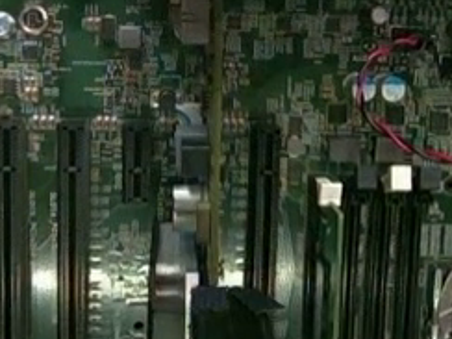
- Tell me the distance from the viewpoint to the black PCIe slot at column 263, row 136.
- ~23.4 centimeters
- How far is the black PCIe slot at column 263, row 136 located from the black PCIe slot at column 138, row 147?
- ~4.0 centimeters
